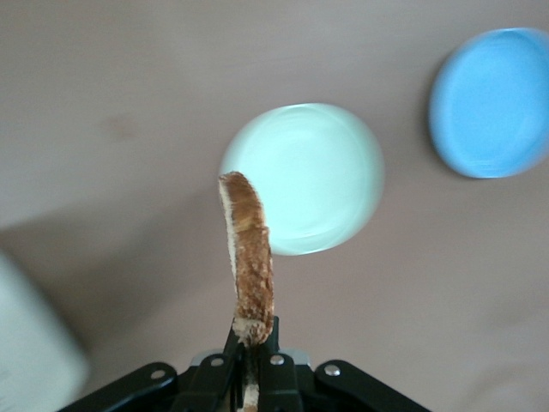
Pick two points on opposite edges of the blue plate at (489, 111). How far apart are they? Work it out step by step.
Physical size ≈ 19.5 cm
Edge pixels: (489, 32), (489, 177)
Apparent size = 177 - 32 = 145 px
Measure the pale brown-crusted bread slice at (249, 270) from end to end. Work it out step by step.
Physical size ≈ 7.1 cm
Edge pixels: (240, 173), (257, 344)
Apparent size = sqrt((257 - 240)^2 + (344 - 173)^2) = 172 px
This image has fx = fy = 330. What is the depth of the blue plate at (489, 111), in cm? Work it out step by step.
Distance from the camera = focal length * physical size / apparent size = 330 * 19.5 / 145 = 44.4 cm
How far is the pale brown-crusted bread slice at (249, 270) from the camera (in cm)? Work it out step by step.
Distance from the camera = focal length * physical size / apparent size = 330 * 7.1 / 172 = 13.6 cm
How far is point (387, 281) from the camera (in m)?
0.530
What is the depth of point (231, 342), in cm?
13.3
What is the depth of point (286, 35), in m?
0.415
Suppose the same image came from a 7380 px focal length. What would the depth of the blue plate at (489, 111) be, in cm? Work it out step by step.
Distance from the camera = focal length * physical size / apparent size = 7380 * 19.5 / 145 = 992.5 cm
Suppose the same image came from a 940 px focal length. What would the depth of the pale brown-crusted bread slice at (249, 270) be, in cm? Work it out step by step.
Distance from the camera = focal length * physical size / apparent size = 940 * 7.1 / 172 = 38.8 cm
